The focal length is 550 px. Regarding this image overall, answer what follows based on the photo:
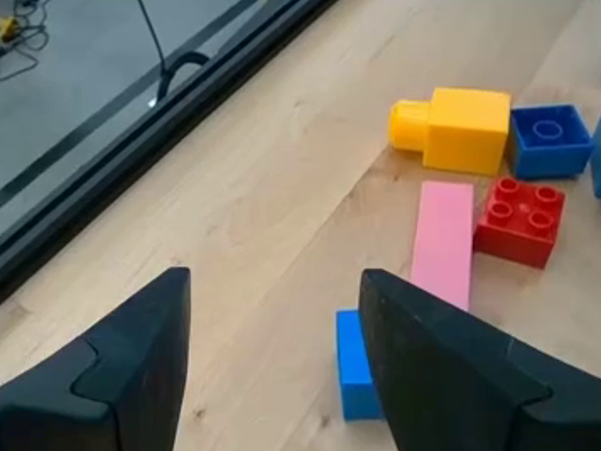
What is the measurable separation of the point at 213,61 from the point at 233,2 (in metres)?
1.95

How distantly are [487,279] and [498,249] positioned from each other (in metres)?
0.01

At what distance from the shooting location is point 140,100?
1.76m

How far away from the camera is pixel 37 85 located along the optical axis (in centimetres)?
188.0

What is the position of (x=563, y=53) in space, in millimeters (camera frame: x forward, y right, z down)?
(364, 163, -109)

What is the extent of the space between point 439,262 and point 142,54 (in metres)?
1.94

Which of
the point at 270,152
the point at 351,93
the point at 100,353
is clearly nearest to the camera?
the point at 100,353

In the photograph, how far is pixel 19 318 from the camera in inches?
10.16

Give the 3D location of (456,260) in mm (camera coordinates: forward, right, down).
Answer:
(249, 66, 15)

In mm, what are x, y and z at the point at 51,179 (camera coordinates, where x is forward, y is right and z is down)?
(1543, -743, -136)

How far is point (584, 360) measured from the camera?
23.3 cm

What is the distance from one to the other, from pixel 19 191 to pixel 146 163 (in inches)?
55.66

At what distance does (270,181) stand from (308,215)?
0.03m

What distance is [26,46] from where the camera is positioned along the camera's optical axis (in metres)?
2.08

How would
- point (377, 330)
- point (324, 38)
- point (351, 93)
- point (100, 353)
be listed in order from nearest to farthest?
1. point (100, 353)
2. point (377, 330)
3. point (351, 93)
4. point (324, 38)

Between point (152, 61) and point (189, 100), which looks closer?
point (189, 100)

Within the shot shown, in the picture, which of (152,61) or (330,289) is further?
(152,61)

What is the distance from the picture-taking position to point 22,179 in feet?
5.10

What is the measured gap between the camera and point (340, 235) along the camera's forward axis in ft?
0.92

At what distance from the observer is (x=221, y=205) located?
299 millimetres

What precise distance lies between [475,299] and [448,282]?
0.065ft

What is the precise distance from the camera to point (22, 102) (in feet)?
5.98
